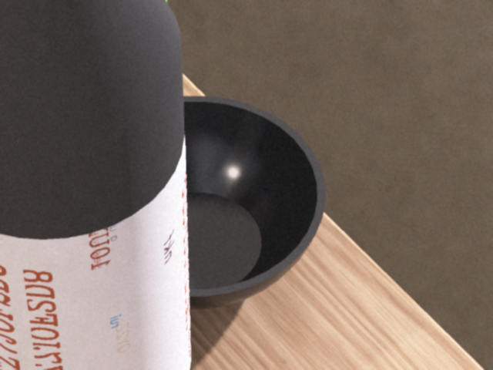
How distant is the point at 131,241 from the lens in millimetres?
554

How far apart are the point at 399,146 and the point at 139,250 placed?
2.501ft

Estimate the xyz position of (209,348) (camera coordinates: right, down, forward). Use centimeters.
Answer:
(-1.3, 5.8, 70.1)

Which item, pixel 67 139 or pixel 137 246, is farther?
pixel 137 246

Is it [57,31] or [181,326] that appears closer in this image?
[57,31]

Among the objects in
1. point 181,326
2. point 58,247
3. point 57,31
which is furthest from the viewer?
point 181,326

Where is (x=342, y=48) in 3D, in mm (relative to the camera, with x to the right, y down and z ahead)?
(64, -91, 1309)

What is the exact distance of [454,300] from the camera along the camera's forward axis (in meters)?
1.348

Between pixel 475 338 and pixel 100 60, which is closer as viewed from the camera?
pixel 100 60

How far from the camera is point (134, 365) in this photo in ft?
1.964

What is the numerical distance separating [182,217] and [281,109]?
851 mm

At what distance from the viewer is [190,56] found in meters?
1.514

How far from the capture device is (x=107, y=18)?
505 mm

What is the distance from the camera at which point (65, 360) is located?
58.4cm

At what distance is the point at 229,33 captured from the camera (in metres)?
1.439

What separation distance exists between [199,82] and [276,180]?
2.614 feet

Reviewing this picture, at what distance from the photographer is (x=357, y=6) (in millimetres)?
1267

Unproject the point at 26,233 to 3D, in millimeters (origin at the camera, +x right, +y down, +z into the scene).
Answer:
(-60, 13, 539)

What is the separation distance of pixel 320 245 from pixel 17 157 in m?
0.235

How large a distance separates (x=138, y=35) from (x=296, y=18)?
2.729 ft

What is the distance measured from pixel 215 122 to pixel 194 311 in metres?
0.074

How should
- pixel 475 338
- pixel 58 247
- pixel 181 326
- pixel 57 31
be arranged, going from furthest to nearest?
pixel 475 338, pixel 181 326, pixel 58 247, pixel 57 31

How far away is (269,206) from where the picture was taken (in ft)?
2.402
